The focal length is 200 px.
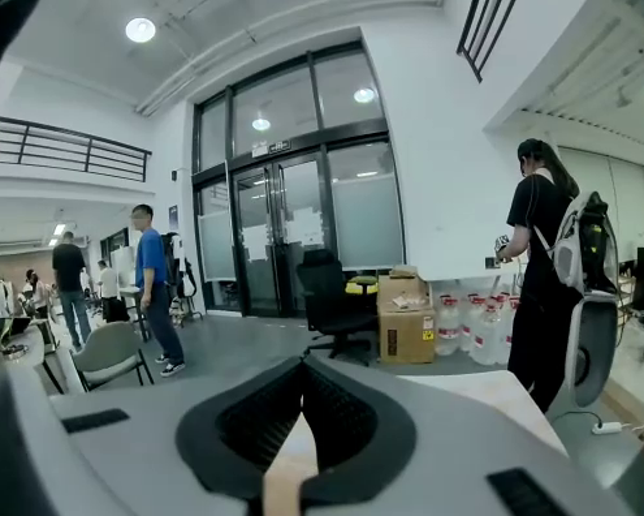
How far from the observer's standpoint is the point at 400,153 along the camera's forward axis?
2.12m

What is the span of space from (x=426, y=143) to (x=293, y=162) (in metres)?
1.80

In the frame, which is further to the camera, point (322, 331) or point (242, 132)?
point (242, 132)

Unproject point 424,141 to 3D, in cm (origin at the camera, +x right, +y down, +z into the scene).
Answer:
(124.0, -138.4, 202.8)

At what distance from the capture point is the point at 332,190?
2.66m

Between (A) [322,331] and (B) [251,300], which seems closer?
(A) [322,331]

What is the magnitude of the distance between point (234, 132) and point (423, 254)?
11.750 ft

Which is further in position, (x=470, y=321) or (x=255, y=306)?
(x=255, y=306)

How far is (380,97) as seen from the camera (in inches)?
90.06

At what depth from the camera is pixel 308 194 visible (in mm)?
2713

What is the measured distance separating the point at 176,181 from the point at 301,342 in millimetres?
3507

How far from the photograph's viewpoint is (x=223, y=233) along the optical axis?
3139 millimetres

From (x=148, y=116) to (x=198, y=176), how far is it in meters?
2.48

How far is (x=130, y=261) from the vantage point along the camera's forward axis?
300.9cm

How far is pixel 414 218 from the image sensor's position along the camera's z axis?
215.9 centimetres

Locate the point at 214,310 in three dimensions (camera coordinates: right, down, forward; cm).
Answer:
(-201.6, 99.1, 328.9)

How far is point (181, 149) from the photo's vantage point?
2875 millimetres

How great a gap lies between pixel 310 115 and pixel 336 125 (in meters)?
0.47

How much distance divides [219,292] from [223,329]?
3.298 ft

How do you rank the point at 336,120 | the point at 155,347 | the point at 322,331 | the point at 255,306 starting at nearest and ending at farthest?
the point at 322,331, the point at 155,347, the point at 336,120, the point at 255,306

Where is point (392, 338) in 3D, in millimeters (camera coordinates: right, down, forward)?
(614, 687, 1586)

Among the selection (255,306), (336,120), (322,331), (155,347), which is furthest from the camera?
(255,306)

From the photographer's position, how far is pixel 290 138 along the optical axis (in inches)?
103.14
